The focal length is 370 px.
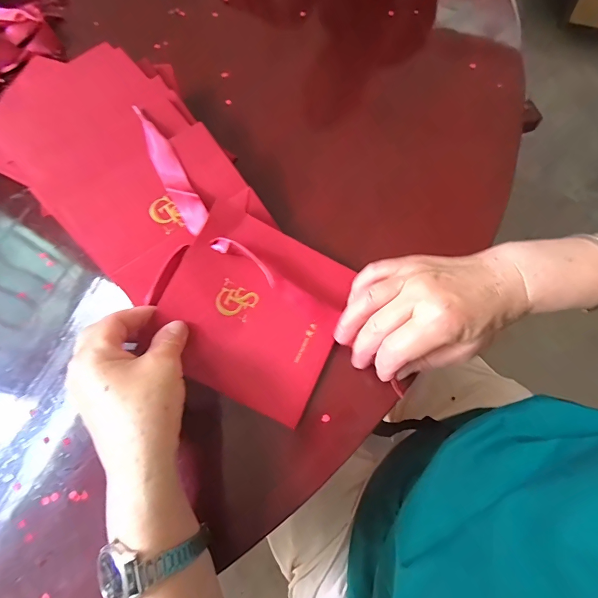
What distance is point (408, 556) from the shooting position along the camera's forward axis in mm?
275

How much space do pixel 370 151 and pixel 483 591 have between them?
0.369 m

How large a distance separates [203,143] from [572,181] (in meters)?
1.579

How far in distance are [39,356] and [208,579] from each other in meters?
0.438

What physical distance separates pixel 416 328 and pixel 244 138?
28.3cm

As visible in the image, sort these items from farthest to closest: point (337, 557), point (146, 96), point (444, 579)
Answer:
point (337, 557), point (146, 96), point (444, 579)

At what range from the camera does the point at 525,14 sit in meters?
1.912

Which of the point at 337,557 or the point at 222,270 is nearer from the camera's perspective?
the point at 222,270

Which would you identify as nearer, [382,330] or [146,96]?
[382,330]

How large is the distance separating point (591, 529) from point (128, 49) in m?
0.604

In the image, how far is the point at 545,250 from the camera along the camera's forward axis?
269 millimetres

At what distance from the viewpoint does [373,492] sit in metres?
0.407

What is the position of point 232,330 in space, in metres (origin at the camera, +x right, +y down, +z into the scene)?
(-0.053, 0.025, 0.300)

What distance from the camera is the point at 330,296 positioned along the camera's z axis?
0.305 meters

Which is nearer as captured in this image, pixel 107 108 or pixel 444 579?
pixel 444 579

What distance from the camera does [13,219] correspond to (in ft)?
1.675

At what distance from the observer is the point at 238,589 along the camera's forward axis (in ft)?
3.224

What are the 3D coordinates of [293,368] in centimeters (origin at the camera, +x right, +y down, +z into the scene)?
(-0.4, 5.6, 29.9)

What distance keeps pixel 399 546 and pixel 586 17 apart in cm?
237.5

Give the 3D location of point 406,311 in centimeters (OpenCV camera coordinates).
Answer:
(7.3, 0.8, 25.3)

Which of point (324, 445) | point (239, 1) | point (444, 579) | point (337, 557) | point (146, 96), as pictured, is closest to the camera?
point (444, 579)

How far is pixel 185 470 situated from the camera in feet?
0.921

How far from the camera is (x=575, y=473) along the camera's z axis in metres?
0.229
